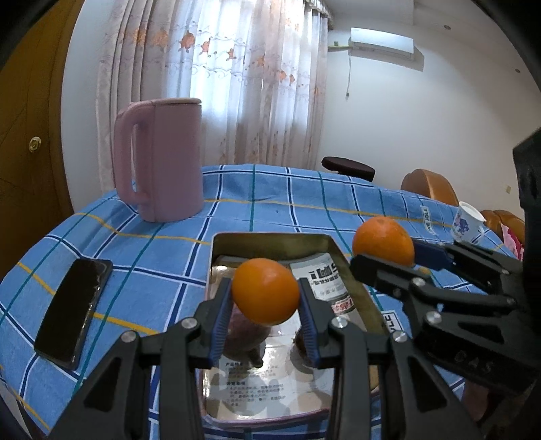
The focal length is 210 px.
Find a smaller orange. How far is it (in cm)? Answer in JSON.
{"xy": [265, 292], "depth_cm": 9.7}
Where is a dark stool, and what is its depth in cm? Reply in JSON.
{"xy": [346, 167], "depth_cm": 194.3}
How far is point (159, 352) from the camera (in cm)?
6.3
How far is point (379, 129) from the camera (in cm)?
202.0
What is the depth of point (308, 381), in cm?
13.8
